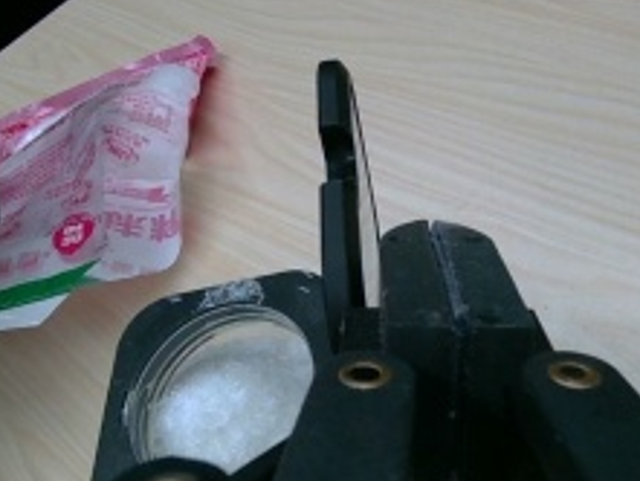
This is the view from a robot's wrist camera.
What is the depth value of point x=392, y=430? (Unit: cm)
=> 6.3 centimetres
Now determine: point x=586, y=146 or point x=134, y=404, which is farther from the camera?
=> point x=586, y=146
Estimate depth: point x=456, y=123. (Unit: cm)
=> 33.1 centimetres
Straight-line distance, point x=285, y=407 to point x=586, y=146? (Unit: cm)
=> 19.6 centimetres
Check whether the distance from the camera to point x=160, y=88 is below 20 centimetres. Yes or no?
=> no
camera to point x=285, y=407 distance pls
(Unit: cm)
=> 19.9 centimetres
